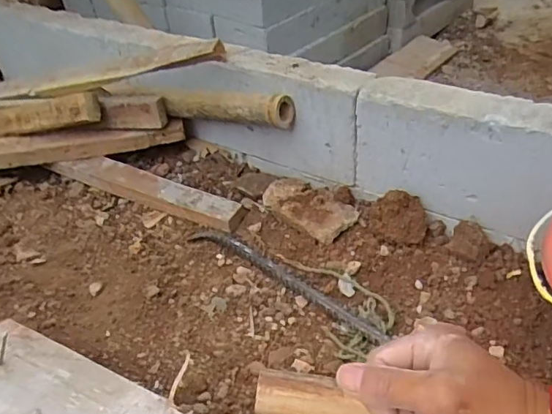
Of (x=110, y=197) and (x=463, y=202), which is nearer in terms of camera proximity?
(x=463, y=202)

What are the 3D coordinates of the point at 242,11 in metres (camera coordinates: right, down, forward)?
(-0.089, -0.522, 1.371)

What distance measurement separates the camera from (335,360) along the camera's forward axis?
69.9cm

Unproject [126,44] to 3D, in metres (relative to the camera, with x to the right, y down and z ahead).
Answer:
(-0.333, -0.363, 1.164)

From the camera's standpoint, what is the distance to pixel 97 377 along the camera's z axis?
609 mm

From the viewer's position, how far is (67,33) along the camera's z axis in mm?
1274

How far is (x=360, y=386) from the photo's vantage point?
0.304 meters

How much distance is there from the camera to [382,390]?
294 millimetres

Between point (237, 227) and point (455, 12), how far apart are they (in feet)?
6.003

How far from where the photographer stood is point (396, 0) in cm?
187.2

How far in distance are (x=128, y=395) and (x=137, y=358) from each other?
0.356ft

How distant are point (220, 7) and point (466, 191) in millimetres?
918

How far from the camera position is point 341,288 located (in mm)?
827

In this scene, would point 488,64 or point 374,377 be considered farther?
point 488,64

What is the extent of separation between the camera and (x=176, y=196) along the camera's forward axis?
1.021 metres

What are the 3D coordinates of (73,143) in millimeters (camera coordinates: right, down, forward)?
(-426, -134, 1109)

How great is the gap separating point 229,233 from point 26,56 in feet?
2.878

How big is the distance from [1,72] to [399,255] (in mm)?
1361

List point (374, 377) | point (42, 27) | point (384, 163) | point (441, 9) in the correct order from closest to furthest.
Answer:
point (374, 377) < point (384, 163) < point (42, 27) < point (441, 9)

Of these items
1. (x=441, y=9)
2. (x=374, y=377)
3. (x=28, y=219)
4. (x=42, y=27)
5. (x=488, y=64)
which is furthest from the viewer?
(x=441, y=9)

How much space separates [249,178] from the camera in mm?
1062

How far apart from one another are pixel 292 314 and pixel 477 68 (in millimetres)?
1497

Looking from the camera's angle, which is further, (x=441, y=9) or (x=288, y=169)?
(x=441, y=9)
